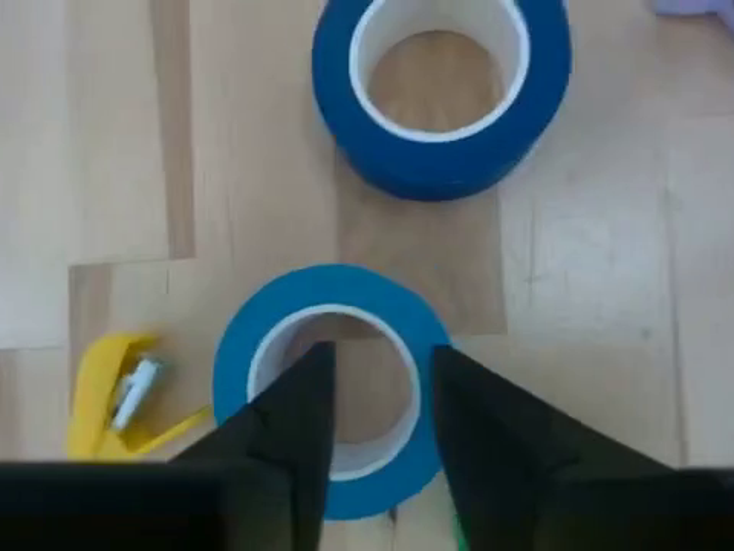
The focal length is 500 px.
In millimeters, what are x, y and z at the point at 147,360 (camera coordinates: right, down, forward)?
(-62, 24, 138)

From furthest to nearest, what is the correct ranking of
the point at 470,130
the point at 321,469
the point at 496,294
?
the point at 496,294, the point at 470,130, the point at 321,469

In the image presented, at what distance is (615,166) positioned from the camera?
138 millimetres

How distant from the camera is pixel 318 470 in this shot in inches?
3.07

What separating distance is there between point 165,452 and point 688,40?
187 mm

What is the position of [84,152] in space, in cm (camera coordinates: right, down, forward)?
(-9.1, -4.0, 15.5)

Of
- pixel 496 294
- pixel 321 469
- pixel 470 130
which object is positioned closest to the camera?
pixel 321 469

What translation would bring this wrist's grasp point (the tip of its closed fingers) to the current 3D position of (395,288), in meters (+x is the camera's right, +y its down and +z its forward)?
(0.002, -0.016, 0.004)

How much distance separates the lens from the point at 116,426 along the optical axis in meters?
0.134

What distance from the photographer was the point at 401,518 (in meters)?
0.139

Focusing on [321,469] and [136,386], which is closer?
[321,469]

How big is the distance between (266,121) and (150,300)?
65 millimetres

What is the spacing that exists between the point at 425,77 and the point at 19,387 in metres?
0.160

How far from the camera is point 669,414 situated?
5.25 inches

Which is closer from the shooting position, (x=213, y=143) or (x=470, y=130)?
(x=470, y=130)

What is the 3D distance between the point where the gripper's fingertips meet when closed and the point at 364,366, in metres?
0.034

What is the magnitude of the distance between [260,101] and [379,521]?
0.127 metres

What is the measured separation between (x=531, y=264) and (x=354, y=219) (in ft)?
0.166

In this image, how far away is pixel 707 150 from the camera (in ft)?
0.446

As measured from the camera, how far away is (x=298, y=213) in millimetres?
147

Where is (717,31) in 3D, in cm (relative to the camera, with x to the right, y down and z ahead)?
(9.3, -6.5, 13.7)

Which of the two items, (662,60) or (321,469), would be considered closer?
(321,469)

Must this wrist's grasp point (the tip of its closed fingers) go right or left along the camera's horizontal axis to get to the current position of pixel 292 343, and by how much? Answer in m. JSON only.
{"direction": "left", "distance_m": 0.025}

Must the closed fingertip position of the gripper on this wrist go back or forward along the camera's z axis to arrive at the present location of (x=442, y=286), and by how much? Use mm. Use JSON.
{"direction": "forward", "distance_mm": 32}

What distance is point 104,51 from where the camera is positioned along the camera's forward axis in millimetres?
156

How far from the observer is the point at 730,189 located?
135 millimetres

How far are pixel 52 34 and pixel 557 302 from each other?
180 millimetres
